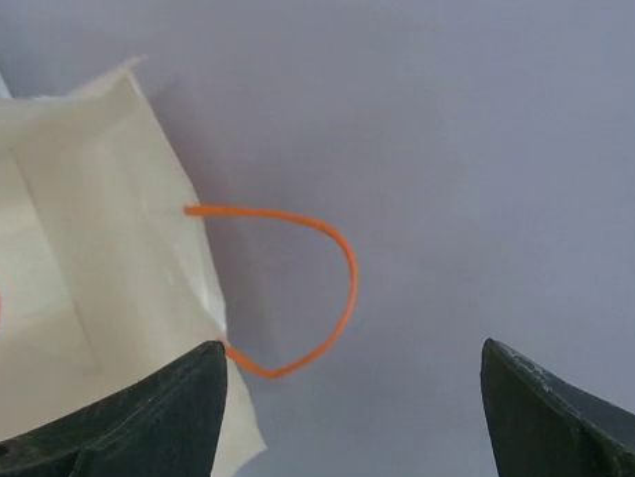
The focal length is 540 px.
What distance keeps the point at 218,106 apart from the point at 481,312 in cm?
19.2

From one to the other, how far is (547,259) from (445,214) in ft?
0.176

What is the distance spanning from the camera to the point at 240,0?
0.292 meters

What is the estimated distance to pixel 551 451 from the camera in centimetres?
8.6

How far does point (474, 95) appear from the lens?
0.237 meters

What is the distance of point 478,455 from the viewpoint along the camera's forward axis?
29.9 centimetres

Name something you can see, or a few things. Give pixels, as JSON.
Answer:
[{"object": "paper bag", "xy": [72, 219]}]

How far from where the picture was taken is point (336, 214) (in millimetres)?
306

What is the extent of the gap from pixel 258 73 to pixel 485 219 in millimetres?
144

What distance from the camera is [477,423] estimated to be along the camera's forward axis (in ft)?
0.957

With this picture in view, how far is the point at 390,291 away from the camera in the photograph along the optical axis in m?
0.302

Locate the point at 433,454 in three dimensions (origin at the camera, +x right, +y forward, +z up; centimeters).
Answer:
(7.2, 32.3, -13.4)

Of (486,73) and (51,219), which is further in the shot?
(51,219)

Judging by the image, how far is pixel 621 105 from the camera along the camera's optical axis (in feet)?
0.657

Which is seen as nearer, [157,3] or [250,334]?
[157,3]

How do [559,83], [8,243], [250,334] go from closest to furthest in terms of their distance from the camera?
[559,83] → [250,334] → [8,243]

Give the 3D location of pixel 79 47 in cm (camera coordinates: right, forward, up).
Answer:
(-16.9, 40.9, 13.5)

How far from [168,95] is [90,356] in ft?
0.901
